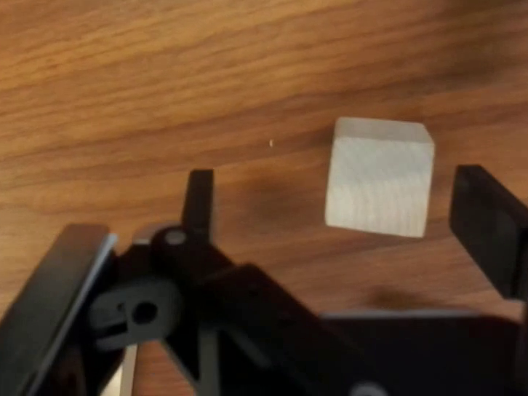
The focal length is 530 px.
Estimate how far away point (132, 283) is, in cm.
11.1
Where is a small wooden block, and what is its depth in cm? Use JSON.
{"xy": [382, 149], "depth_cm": 16.1}
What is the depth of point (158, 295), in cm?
11.3
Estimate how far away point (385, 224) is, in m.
0.166
